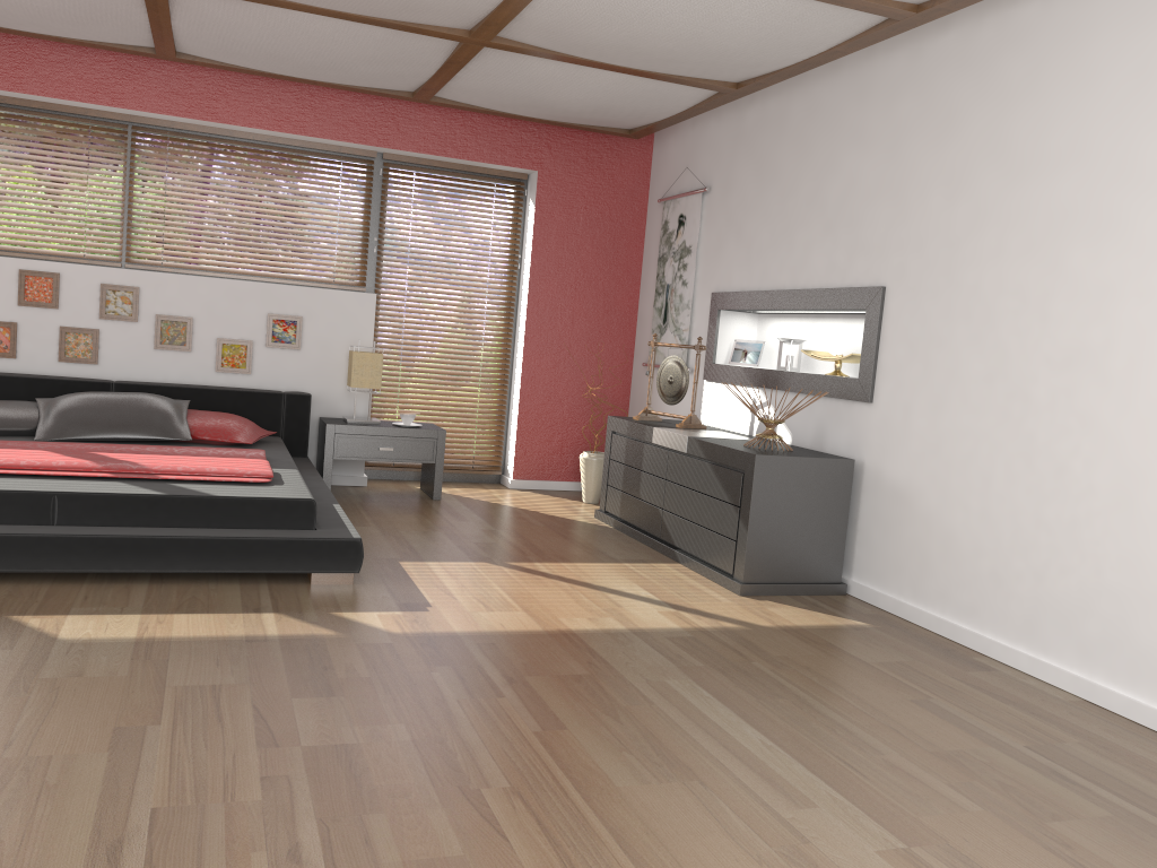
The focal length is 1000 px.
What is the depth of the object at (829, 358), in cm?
488.4
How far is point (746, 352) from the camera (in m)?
5.670
